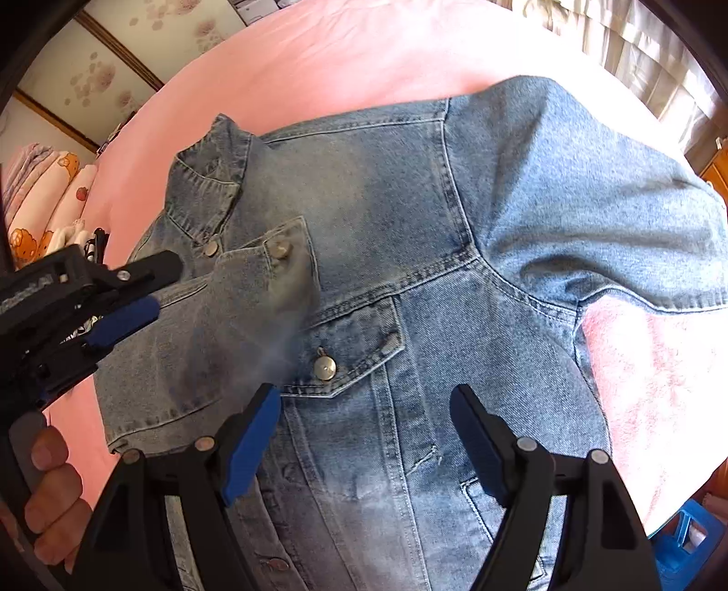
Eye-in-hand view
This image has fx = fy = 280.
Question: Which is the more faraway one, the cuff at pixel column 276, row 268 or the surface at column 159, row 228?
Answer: The surface at column 159, row 228

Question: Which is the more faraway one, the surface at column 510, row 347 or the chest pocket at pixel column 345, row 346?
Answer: The chest pocket at pixel column 345, row 346

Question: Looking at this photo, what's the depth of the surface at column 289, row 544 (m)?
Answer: 0.16 m

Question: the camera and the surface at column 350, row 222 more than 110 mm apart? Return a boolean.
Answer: True

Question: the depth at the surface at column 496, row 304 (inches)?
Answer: 6 in

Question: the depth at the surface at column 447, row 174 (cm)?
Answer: 19 cm

